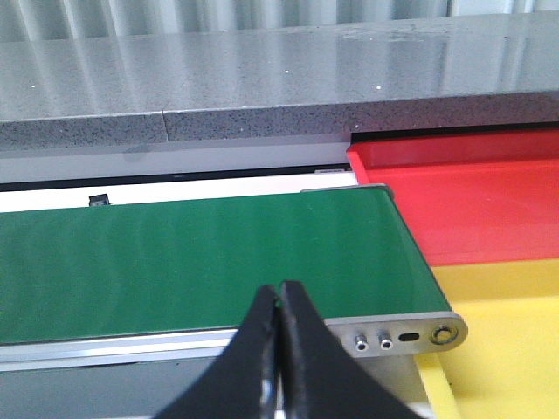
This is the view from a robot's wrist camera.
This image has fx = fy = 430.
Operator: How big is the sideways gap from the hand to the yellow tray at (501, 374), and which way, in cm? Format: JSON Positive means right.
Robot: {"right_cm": 14.2}
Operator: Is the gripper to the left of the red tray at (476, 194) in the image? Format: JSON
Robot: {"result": true}
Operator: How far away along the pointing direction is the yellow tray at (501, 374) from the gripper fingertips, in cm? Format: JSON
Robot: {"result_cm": 12.7}
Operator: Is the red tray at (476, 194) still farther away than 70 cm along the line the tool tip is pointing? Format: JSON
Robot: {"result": false}
